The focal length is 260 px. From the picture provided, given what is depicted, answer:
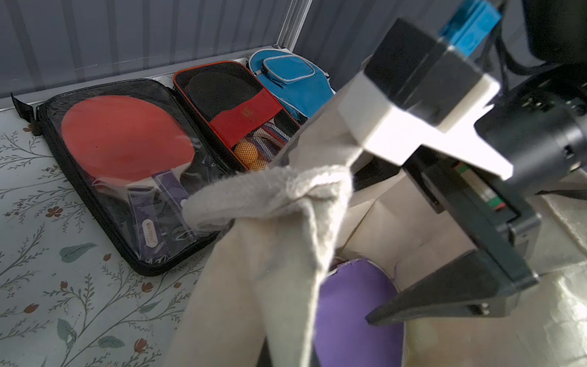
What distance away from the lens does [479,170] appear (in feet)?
0.47

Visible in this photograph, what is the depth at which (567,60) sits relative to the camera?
0.428ft

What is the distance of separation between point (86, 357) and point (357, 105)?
1.029 feet

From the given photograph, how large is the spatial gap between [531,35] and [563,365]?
0.19 meters

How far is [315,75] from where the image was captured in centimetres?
63.2

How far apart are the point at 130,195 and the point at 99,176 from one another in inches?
1.62

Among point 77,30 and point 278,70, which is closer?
point 77,30

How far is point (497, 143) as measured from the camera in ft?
0.49

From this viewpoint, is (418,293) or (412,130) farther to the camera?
(418,293)

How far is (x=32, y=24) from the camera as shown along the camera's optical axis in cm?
32.3

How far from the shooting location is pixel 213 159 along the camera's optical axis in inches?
15.66

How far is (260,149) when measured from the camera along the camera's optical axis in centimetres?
43.7

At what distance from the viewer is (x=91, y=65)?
41.1 centimetres

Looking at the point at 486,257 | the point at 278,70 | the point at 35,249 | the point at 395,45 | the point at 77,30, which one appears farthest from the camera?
the point at 278,70

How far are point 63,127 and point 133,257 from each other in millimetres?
186

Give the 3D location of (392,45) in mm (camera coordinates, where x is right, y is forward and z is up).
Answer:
(35, 94, 47)

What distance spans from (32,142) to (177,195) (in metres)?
0.19

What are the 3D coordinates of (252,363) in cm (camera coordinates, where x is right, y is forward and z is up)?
(-1.2, 8.2, -5.1)

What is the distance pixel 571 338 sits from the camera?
174mm

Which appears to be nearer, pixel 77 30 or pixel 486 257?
pixel 486 257

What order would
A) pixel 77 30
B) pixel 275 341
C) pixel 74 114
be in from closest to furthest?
pixel 275 341
pixel 74 114
pixel 77 30

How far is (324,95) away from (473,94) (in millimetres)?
527

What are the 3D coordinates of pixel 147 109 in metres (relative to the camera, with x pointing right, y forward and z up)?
(-0.218, 0.386, 0.104)
